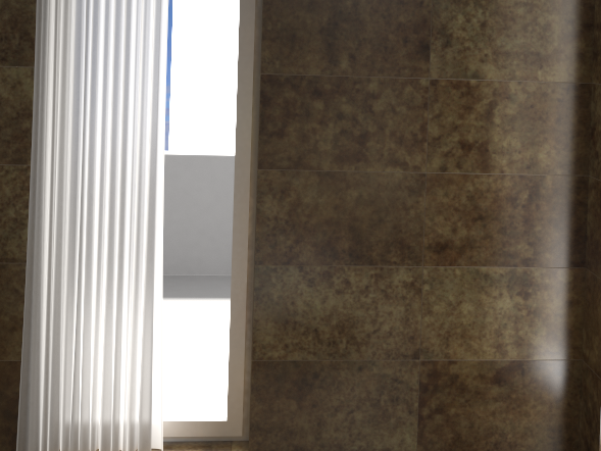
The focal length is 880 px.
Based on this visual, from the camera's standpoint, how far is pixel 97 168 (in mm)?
3282

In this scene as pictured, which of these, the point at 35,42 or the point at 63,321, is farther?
the point at 63,321

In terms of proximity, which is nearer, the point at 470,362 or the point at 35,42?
the point at 35,42

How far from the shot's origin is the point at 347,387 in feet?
11.5

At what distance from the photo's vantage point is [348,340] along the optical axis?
346 centimetres

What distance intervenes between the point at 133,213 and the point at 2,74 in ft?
2.26

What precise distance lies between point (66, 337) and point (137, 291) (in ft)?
0.97

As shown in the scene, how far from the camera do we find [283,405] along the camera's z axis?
3.50 meters

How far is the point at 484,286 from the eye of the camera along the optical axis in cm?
344

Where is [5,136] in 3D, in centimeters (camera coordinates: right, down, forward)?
(-107, -33, 325)

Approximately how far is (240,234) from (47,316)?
746 millimetres

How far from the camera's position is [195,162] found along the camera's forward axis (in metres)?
5.88

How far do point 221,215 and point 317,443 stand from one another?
2.64m

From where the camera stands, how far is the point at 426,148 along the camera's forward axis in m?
3.32

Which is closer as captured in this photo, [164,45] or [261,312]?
[164,45]

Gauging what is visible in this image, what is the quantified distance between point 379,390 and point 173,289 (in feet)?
8.11

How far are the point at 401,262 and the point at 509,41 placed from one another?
3.07 ft

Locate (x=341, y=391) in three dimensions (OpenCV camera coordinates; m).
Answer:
(0.16, 0.61, 3.50)

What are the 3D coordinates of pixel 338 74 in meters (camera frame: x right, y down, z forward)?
(0.14, -0.56, 3.25)

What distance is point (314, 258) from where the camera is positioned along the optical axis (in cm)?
339

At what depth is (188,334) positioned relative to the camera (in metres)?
4.92
